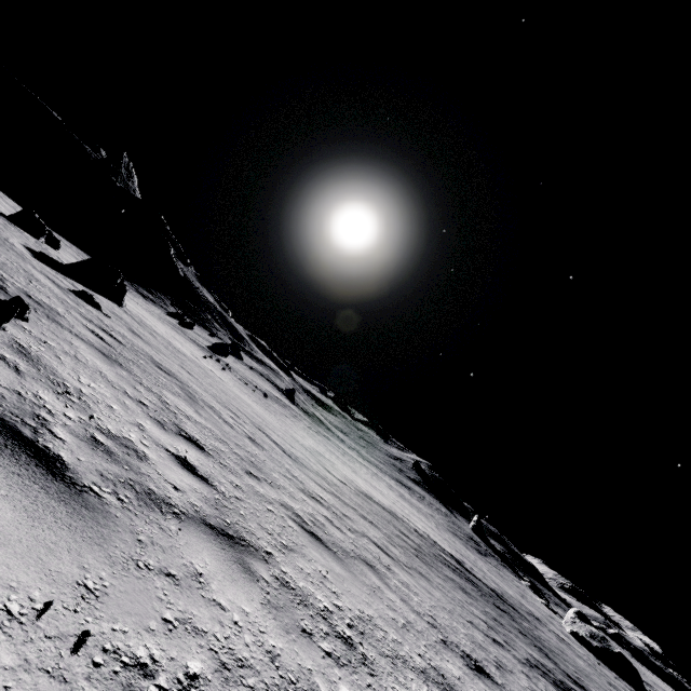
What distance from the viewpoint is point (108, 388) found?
170 inches

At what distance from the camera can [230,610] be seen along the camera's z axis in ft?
7.37

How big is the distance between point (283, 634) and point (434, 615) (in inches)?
212

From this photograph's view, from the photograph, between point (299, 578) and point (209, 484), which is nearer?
point (299, 578)

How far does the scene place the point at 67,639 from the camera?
1346 mm

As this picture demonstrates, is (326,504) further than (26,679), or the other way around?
(326,504)

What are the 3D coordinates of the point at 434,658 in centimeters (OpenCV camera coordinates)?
(114, 399, 441)

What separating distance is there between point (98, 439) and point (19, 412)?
2.08 feet

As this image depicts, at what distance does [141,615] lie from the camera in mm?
1706

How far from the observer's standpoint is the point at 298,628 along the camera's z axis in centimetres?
266

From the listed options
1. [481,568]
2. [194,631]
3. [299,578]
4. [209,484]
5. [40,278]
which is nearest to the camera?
[194,631]

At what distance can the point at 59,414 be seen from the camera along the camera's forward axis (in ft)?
9.38

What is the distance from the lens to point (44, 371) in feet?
11.0

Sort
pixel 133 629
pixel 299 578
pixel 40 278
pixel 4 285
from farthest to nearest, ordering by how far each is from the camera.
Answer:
pixel 40 278 > pixel 4 285 > pixel 299 578 > pixel 133 629

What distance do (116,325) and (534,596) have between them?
5476 cm

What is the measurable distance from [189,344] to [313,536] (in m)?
19.9

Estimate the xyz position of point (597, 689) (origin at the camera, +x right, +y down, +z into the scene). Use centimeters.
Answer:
(1028, 1403, 1409)

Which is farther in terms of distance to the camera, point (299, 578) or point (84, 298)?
point (84, 298)

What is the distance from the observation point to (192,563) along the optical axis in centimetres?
240

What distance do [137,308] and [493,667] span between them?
2269cm

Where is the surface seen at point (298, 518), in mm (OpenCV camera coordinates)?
(-748, 2761, 5504)

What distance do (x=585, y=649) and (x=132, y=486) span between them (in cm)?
4437

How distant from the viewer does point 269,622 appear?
245 cm
